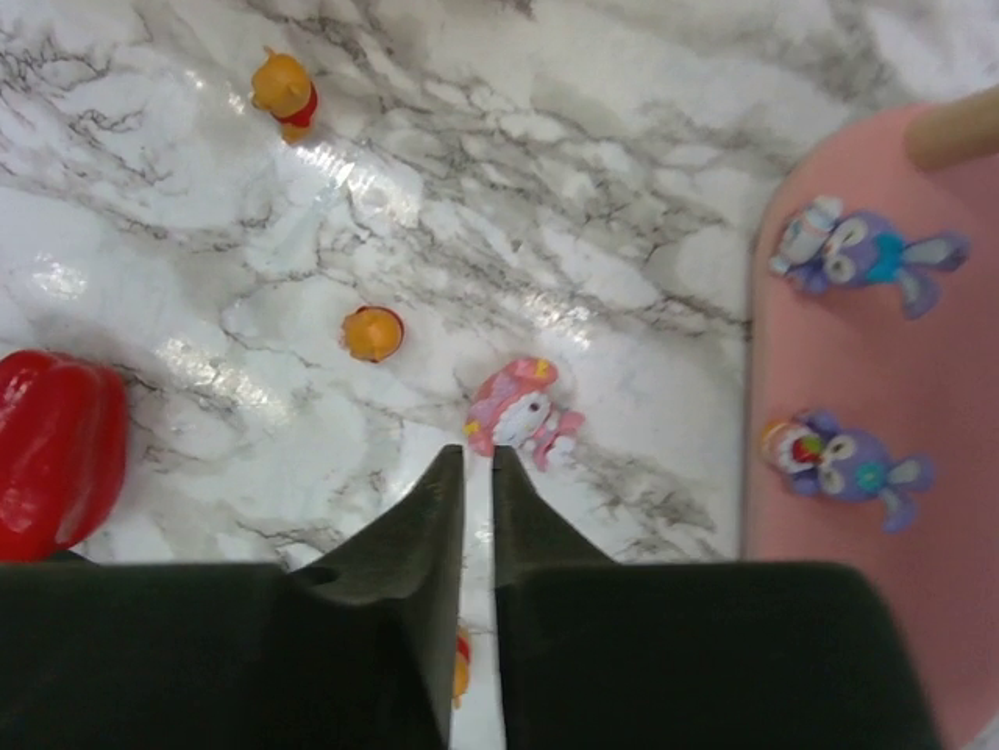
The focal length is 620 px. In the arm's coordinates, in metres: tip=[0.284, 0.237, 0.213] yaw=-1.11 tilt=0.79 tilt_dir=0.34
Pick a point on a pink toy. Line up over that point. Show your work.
Pink toy: at (523, 414)
Spot straight below the gripper: (450, 385)
Offset right in the image ≈ 0.037 m
Offset up in the image ≈ -0.014 m
Image right, in the arm's axes = (cos(yaw), sin(yaw)) = (cos(-1.11), sin(-1.11)) = (0.445, -0.896)
Image up, in the arm's axes = (-sin(yaw), cos(yaw)) = (0.896, 0.445)
Move = offset right × image right + offset up × image up = 0.037 × (0.445, -0.896) + (-0.014) × (0.896, 0.445) = (0.004, -0.039) m
Goal = tip + move = (0.284, 0.237) + (0.004, -0.039) = (0.288, 0.198) m
Distance to move = √(0.004² + (-0.039)²) = 0.039 m
Lined up already (within 0.02 m)? 0.039 ≥ 0.02, so no
